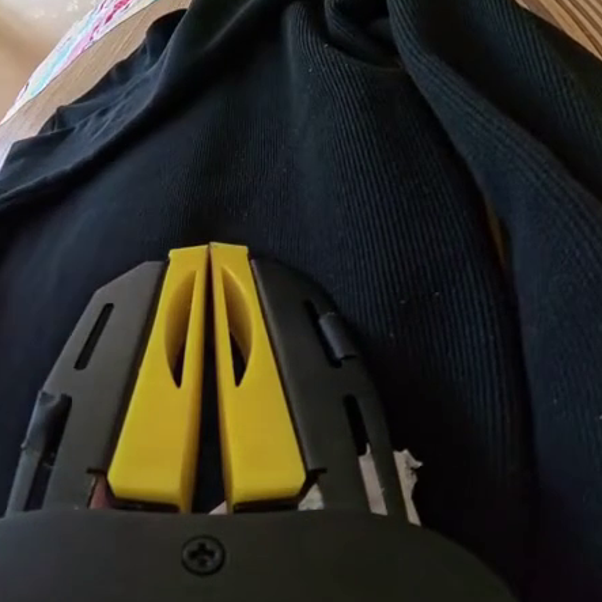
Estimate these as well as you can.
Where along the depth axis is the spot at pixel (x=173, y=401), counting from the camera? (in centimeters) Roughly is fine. 7 cm
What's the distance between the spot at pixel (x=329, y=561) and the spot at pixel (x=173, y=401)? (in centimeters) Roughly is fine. 4 cm
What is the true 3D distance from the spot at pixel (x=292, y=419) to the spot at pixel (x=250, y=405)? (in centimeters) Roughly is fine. 1 cm
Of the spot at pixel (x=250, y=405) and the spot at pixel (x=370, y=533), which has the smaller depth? the spot at pixel (x=370, y=533)
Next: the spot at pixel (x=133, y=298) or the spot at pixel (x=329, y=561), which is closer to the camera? the spot at pixel (x=329, y=561)
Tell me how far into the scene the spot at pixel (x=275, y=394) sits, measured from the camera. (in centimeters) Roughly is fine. 8 cm
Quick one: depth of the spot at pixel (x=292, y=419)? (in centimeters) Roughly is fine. 8 cm
